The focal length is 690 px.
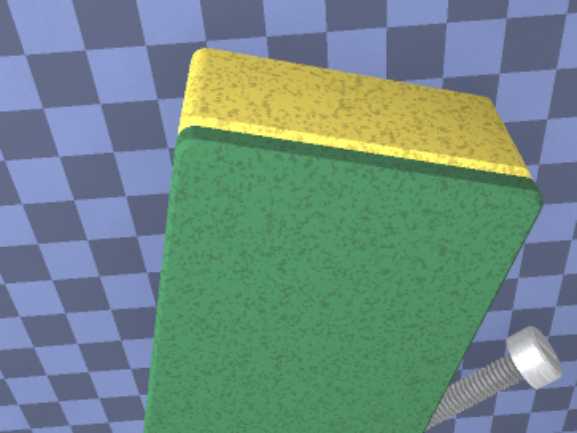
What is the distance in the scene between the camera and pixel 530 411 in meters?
0.210

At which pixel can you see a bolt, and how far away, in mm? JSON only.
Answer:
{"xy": [520, 365], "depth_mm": 176}

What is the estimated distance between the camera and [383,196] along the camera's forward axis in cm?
11.3

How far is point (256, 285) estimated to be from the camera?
4.89 inches

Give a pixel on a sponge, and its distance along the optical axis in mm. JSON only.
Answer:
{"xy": [321, 273], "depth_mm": 123}

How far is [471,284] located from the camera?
12.6 centimetres

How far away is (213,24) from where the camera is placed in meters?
0.132

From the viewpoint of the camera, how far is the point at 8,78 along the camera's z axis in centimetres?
13.7

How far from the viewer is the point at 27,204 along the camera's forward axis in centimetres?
15.6

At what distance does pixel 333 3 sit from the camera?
0.130m
